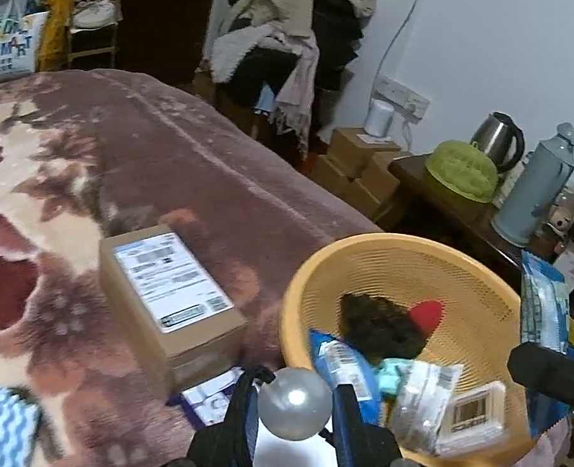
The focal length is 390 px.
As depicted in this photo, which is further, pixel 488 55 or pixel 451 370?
pixel 488 55

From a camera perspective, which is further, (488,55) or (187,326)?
(488,55)

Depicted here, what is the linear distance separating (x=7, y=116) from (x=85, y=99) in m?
0.196

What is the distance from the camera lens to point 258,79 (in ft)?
4.966

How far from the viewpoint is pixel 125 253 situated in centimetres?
38.1

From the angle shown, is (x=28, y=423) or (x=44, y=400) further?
(x=44, y=400)

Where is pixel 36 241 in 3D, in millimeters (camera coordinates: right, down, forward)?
(-331, -2, 441)

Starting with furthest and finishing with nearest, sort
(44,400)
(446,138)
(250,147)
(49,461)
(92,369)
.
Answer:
(446,138) → (250,147) → (92,369) → (44,400) → (49,461)

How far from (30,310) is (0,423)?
0.148m

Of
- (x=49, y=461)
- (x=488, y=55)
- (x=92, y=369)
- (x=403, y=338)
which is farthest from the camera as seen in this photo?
(x=488, y=55)

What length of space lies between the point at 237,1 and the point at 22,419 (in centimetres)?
169.6

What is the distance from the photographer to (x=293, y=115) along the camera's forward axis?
155.0 centimetres

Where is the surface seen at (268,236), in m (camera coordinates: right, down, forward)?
(-0.026, 0.004, 0.528)

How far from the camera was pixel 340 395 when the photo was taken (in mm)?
104

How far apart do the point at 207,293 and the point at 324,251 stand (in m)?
0.124

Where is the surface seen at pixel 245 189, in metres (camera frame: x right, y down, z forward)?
(-0.063, -0.069, 0.603)

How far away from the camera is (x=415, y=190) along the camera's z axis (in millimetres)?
1077

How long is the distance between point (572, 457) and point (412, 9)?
1.780m

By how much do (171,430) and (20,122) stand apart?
2.440 ft

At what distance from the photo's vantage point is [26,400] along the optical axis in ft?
0.937

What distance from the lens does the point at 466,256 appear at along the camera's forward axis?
16.48 inches

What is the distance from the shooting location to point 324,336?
0.376m

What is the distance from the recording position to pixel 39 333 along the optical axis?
0.349m
